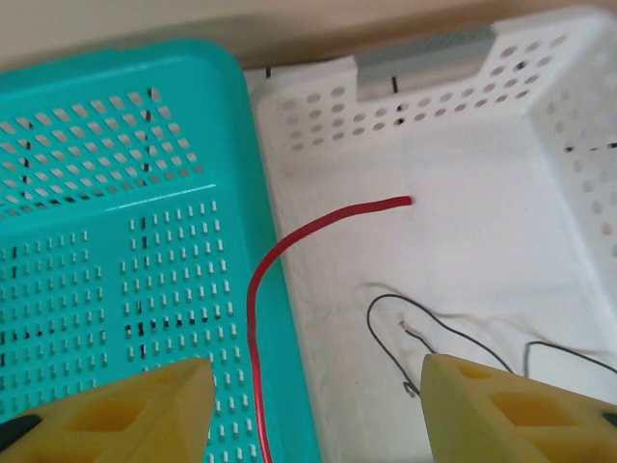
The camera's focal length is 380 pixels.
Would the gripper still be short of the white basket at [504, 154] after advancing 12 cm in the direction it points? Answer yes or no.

Yes.

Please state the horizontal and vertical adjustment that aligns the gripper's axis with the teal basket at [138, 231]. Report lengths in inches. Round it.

Shift 5 in left and 2 in down.

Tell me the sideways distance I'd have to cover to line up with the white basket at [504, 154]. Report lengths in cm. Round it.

Should be 14 cm right.

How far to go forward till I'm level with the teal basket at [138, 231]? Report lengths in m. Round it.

About 0.18 m along the axis.

